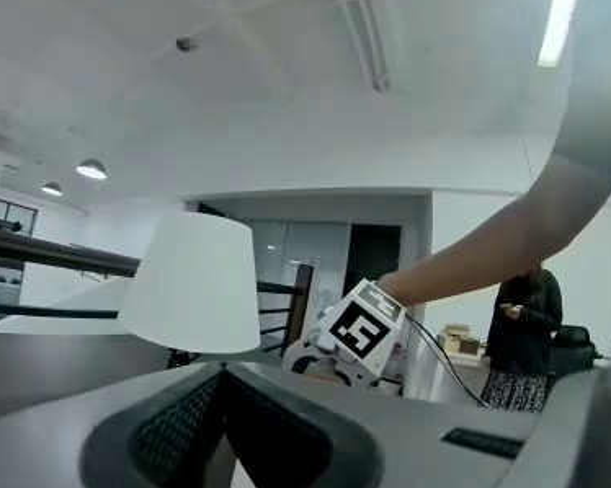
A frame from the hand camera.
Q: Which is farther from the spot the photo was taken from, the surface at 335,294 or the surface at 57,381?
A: surface at 335,294
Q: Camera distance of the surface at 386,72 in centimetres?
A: 259
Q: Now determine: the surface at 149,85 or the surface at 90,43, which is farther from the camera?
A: surface at 149,85
